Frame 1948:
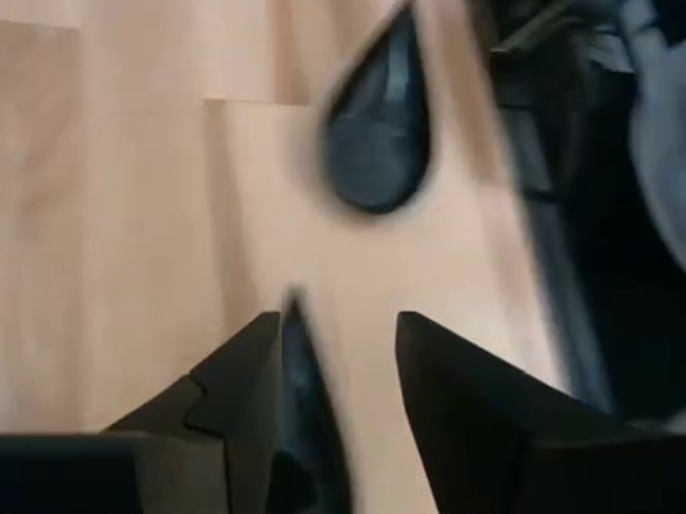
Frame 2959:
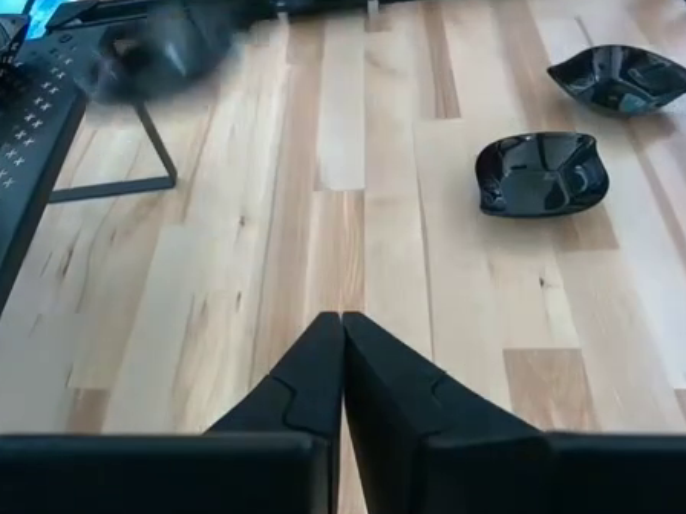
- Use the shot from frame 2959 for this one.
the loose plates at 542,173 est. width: 8.9 centimeters
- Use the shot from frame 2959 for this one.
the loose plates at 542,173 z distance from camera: 36.7 centimeters
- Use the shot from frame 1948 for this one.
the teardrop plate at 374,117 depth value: 20.2 centimeters
